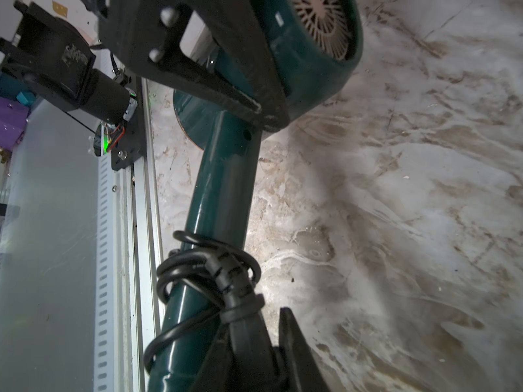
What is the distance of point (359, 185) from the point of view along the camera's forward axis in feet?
0.612

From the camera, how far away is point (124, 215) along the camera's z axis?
1.035ft

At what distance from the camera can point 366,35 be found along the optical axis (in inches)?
8.45

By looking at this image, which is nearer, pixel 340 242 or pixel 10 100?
pixel 340 242

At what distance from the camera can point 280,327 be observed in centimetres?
8.8

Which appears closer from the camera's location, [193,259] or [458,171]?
[193,259]

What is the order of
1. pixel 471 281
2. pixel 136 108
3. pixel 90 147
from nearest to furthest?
pixel 471 281
pixel 136 108
pixel 90 147

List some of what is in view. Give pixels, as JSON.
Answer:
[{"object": "black cord", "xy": [212, 271]}]

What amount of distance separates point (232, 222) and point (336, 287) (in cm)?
11.8

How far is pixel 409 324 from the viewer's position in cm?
15.2

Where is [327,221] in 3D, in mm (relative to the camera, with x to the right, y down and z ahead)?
(57, 20, 191)

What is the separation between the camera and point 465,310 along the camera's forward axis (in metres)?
0.141

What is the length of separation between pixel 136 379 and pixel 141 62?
297 mm

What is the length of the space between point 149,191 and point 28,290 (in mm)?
319

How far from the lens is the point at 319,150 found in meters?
0.209

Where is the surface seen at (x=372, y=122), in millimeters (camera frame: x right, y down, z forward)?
(97, -59, 194)

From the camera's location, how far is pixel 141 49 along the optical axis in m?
0.087

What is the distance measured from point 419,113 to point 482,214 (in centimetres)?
8.2
